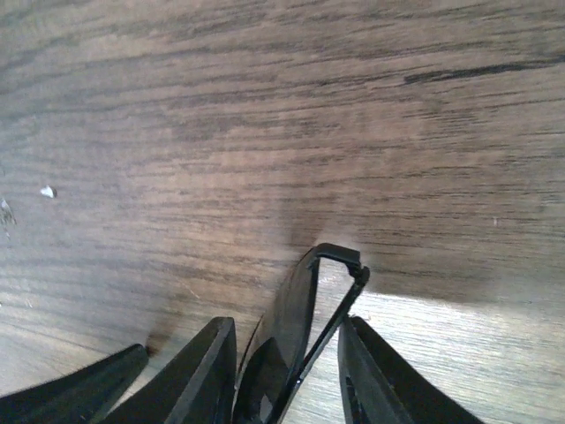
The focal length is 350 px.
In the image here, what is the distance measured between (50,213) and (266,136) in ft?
0.387

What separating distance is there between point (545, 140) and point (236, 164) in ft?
0.261

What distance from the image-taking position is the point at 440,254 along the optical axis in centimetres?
9.4

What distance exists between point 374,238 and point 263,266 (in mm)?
40

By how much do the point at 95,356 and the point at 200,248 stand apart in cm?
11.9

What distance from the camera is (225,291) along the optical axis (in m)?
0.132

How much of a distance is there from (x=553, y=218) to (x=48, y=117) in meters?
0.168

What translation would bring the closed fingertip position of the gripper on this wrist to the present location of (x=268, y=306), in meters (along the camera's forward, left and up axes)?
(0.027, 0.006, 0.001)

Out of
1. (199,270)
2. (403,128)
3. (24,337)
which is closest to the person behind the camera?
(403,128)

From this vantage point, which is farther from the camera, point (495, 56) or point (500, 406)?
point (500, 406)

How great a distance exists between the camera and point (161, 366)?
0.169 meters

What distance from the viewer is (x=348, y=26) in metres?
0.082

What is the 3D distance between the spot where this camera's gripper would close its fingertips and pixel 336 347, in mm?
35

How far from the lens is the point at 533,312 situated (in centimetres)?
9.0

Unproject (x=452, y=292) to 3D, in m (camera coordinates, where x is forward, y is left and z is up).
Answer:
(0.097, -0.049, -0.023)

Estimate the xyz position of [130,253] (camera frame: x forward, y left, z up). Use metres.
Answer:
(0.145, 0.064, -0.018)

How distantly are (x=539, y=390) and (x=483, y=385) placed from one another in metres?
0.014

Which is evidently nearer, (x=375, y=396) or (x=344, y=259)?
(x=375, y=396)

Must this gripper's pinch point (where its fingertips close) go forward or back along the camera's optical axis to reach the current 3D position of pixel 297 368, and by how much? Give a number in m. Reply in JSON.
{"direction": "back", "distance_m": 0.022}

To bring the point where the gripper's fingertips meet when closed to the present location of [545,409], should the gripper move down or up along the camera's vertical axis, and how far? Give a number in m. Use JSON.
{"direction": "down", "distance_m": 0.023}

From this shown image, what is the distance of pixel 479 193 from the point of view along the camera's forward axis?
8.4cm

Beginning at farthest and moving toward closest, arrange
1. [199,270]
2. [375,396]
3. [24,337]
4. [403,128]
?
[24,337] → [199,270] → [403,128] → [375,396]

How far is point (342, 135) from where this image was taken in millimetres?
92

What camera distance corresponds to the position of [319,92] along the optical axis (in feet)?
0.296

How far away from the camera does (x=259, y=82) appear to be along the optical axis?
3.76 inches

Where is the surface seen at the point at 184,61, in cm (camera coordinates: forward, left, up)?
(10.2, 2.9, 4.5)

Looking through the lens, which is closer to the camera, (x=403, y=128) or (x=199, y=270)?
(x=403, y=128)
